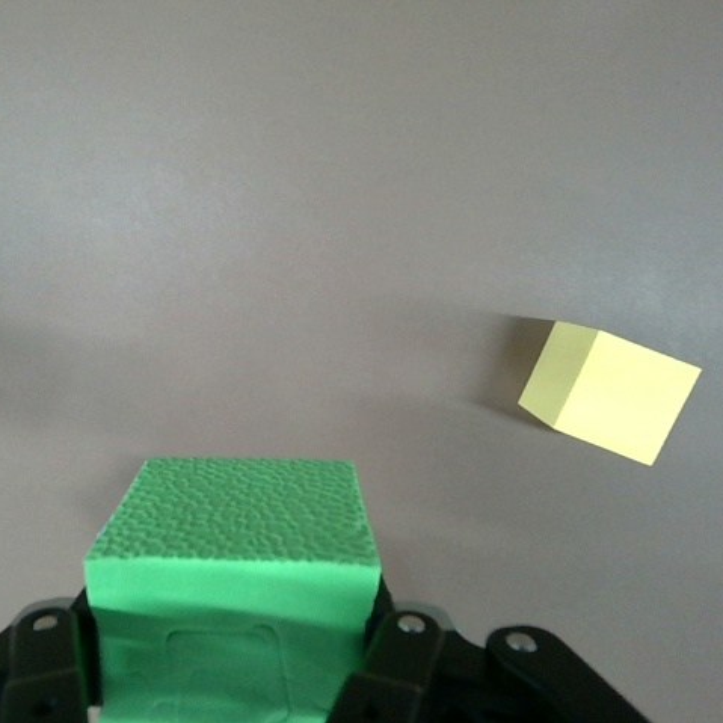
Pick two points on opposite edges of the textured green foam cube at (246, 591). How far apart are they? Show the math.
True size ~ 5.9 cm
Opposite edges: (88, 591), (376, 591)
Apparent size = 376 - 88 = 288 px
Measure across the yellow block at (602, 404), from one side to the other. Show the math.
True size ~ 5.9 cm
Opposite edges: (588, 442), (626, 342)
Apparent size = sqrt((626 - 588)**2 + (442 - 342)**2) = 107 px
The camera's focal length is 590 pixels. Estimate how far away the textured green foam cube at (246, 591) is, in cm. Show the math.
Depth = focal length * true size / apparent size = 590 * 5.9 / 288 = 12.1 cm
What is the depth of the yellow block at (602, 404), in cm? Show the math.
Depth = focal length * true size / apparent size = 590 * 5.9 / 107 = 32.5 cm
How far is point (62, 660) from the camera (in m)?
0.10
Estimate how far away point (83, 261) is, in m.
0.40
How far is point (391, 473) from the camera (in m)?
0.41
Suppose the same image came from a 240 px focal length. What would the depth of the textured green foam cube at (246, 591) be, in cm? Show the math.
Depth = focal length * true size / apparent size = 240 * 5.9 / 288 = 4.9 cm
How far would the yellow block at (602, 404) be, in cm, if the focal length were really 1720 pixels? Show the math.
Depth = focal length * true size / apparent size = 1720 * 5.9 / 107 = 94.8 cm
